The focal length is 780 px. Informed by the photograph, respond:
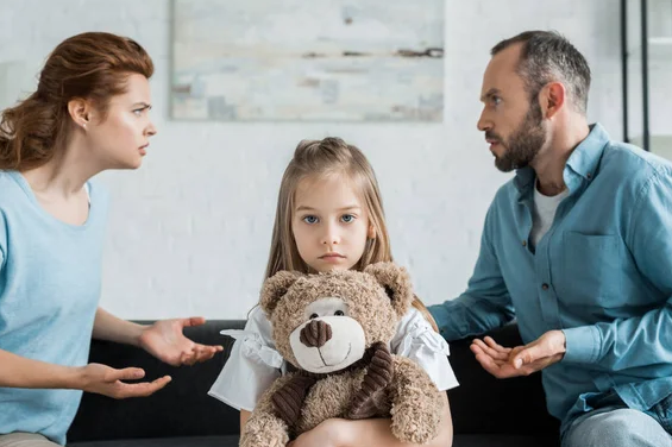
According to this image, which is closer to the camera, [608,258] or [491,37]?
[608,258]

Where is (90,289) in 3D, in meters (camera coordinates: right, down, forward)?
(-0.57, 0.15, 1.83)

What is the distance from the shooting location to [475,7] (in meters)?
3.39

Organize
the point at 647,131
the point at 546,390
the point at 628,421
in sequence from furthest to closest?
the point at 647,131 → the point at 546,390 → the point at 628,421

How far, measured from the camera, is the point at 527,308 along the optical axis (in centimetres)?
194

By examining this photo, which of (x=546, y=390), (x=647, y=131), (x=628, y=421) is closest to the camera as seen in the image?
(x=628, y=421)

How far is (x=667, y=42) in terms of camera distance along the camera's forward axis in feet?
10.4

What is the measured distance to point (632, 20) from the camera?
11.1 feet

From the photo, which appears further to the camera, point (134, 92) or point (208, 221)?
point (208, 221)

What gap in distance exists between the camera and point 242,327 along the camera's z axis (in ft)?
6.50

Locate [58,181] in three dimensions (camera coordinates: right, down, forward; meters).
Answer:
(-0.65, -0.10, 1.81)

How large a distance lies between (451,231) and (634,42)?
112cm

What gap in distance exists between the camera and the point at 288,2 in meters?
3.33

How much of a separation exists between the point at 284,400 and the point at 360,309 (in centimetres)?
21

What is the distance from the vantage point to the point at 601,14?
11.2ft

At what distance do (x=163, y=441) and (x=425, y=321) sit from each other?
80 centimetres

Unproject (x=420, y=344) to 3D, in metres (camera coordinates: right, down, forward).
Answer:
(0.16, 0.23, 1.47)

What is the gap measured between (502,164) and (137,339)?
40.2 inches

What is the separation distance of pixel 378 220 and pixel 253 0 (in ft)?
6.72

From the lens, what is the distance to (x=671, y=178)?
69.4 inches

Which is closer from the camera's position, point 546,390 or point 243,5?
point 546,390

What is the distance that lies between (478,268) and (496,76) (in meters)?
0.52

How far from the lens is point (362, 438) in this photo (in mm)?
1363
